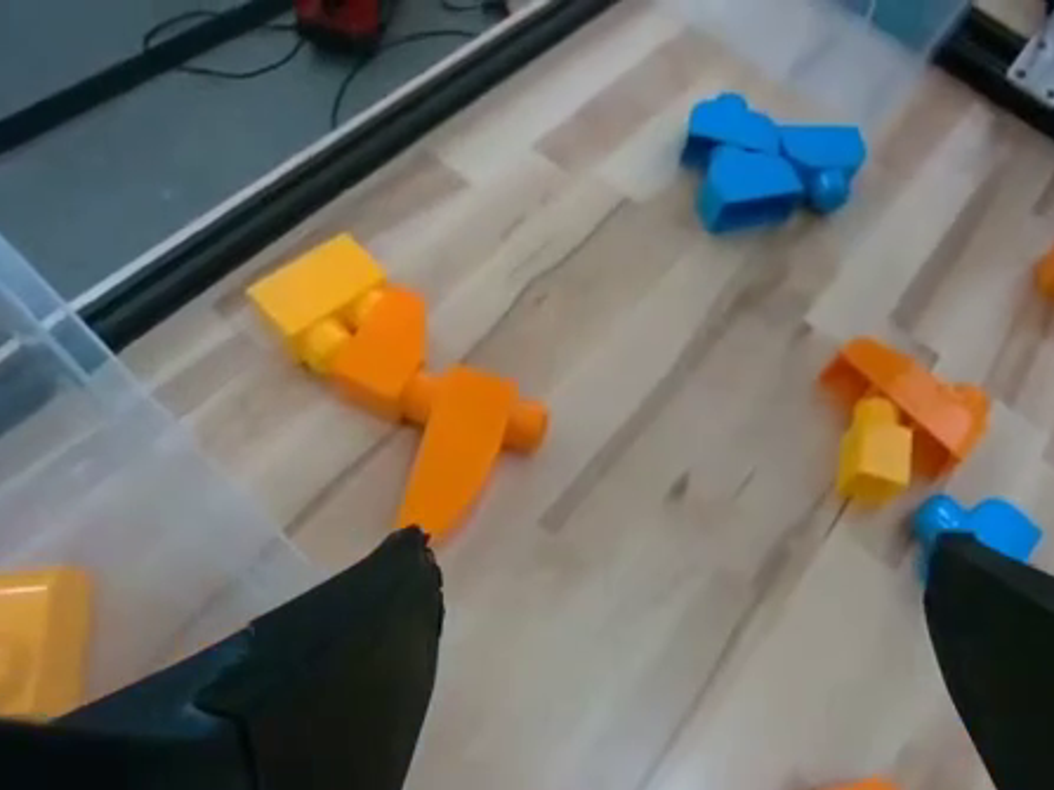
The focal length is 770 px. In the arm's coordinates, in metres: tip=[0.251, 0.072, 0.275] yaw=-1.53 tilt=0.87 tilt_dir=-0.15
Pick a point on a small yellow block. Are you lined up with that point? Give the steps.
Small yellow block: at (878, 439)
Going straight down, the gripper lands at: (515, 758)
Error right in the image ~ 0.192 m
Error up in the image ~ 0.167 m
Image right, in the arm's axes = (cos(yaw), sin(yaw)) = (cos(-1.53), sin(-1.53)) = (0.041, -0.999)
Image up, in the arm's axes = (-sin(yaw), cos(yaw)) = (0.999, 0.041)
Move = error right * image right + error up * image up = 0.192 * (0.041, -0.999) + 0.167 * (0.999, 0.041) = (0.175, -0.185) m
Goal = tip + move = (0.251, 0.072) + (0.175, -0.185) = (0.426, -0.113) m
Length of the move = sqrt(0.175**2 + (-0.185)**2) = 0.255 m
Lined up (within 0.02 m)? 0.255 >= 0.02, so no
